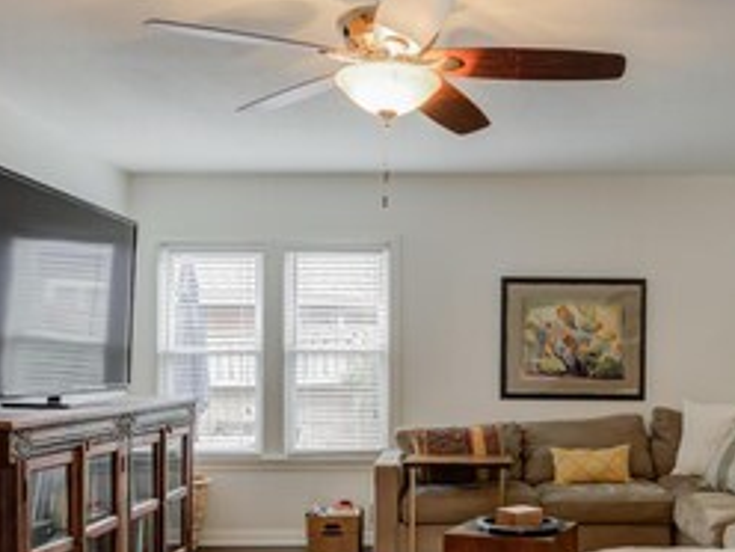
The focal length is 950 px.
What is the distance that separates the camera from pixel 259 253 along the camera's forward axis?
6.86m

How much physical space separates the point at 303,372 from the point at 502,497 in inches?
70.2

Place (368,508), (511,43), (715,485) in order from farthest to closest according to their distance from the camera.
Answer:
1. (368,508)
2. (715,485)
3. (511,43)

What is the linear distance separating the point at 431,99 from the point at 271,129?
210cm

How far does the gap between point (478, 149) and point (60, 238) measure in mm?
2589

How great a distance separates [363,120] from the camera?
5221mm

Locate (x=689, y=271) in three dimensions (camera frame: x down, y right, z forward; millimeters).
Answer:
(-26, 2295, 6606)

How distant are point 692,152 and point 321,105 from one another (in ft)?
8.08

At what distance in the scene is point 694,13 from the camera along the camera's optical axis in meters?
3.54

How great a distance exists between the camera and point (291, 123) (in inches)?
210

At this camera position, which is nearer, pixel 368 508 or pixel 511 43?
pixel 511 43

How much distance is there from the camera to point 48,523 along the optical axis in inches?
154

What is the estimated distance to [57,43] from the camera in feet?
13.5

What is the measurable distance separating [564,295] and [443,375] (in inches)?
40.7

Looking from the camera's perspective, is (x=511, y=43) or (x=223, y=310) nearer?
(x=511, y=43)

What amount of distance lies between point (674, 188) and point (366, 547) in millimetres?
3341

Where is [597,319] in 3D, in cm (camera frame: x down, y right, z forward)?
(31, 164, 662)

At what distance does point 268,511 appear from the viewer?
21.8 ft

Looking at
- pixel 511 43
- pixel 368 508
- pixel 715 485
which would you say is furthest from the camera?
pixel 368 508

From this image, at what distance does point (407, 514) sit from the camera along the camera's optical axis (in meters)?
5.69

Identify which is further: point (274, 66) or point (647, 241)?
point (647, 241)

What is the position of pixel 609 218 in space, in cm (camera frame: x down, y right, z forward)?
(-40, 173, 670)

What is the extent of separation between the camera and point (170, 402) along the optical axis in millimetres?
5381
